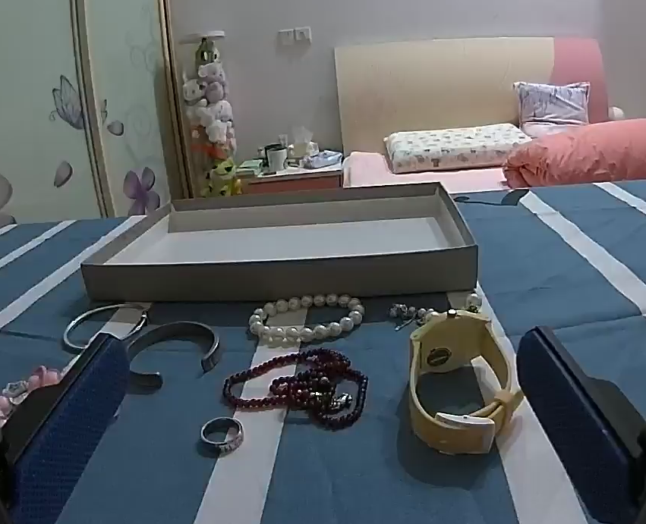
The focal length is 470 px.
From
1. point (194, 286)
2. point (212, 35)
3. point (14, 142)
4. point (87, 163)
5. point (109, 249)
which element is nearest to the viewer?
point (194, 286)

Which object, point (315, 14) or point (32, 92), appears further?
point (315, 14)

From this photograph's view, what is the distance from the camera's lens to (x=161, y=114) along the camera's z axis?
220.1cm

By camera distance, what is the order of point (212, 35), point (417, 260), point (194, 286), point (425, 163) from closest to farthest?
point (417, 260), point (194, 286), point (425, 163), point (212, 35)

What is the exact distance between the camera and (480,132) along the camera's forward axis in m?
2.080

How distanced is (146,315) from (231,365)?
0.354 ft

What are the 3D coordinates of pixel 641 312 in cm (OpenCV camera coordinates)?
(21.6, 4.2, 26.7)

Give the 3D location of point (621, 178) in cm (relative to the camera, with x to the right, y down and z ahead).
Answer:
(84.3, -20.9, 111.5)

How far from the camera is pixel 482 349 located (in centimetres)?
24.5

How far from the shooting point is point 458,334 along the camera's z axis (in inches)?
9.56

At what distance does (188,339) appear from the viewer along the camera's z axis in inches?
12.44

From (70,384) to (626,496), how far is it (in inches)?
3.93

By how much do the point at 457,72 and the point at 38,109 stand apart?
1.897 metres

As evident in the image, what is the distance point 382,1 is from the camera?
2101 mm

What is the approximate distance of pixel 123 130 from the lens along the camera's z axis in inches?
70.79

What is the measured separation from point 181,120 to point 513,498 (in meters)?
2.513

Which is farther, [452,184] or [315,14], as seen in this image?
[315,14]

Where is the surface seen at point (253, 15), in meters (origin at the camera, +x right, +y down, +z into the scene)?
(-0.367, -1.265, 2.167)

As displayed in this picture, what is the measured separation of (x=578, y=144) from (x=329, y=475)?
132.8 cm

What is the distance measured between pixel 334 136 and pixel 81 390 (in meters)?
2.396

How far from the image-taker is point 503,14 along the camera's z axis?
81.43 inches

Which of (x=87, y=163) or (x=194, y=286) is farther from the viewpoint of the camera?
(x=87, y=163)

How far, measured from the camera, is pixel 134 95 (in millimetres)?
1896
